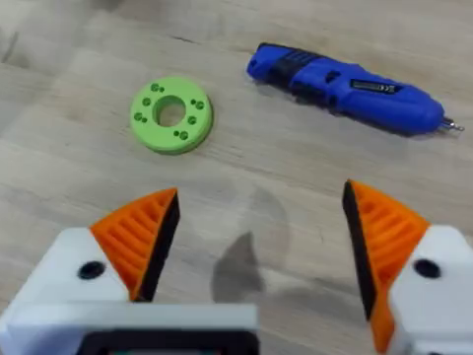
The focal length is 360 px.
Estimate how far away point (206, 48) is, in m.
0.439
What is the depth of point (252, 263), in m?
0.368
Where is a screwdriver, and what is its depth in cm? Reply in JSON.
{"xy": [348, 88], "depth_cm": 36.7}
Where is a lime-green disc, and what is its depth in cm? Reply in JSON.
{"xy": [171, 114], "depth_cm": 41.6}
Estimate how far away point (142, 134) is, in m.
0.394
